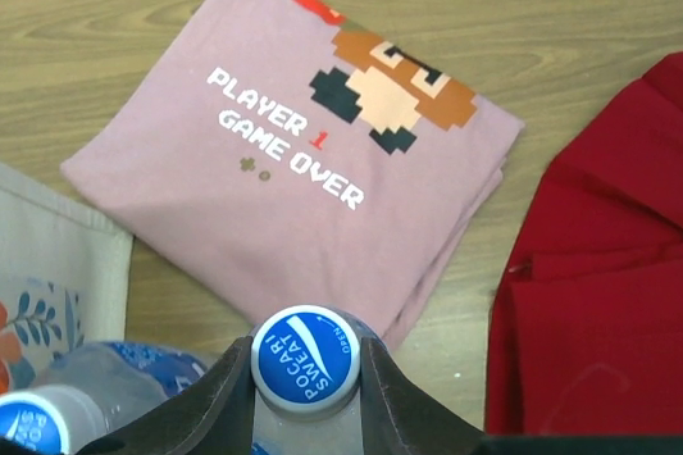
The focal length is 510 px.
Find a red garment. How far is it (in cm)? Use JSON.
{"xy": [614, 314], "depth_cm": 30.7}
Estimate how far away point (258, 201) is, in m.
0.330
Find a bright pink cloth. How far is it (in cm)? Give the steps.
Position in the image: (297, 163)
Endpoints: (146, 77), (449, 258)
Size in the image = sqrt((449 - 146)^2 + (258 - 77)^2) = 353 px
Actual size ≈ 24.6 cm
Distance = focal length * actual size / size in the image = 510 * 24.6 / 353 = 35.5 cm
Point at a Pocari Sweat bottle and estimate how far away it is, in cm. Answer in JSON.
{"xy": [306, 346], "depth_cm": 13.0}
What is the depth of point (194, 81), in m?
0.350
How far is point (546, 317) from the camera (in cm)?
31.0
